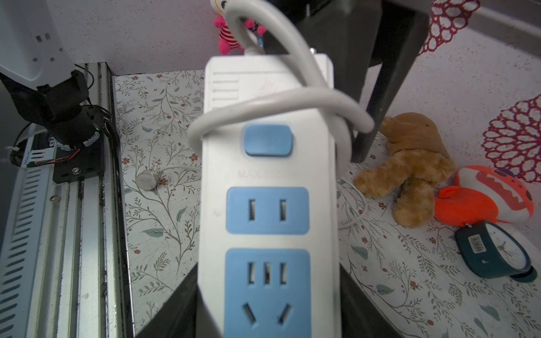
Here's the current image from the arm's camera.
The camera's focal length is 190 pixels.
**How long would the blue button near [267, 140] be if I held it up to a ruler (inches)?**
roughly 0.8 in

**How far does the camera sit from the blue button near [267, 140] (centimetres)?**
roughly 7.4 cm

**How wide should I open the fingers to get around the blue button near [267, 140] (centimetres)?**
roughly 1.2 cm

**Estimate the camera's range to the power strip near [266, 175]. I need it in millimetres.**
roughly 74 mm

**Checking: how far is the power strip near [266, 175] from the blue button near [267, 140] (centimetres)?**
roughly 1.3 cm

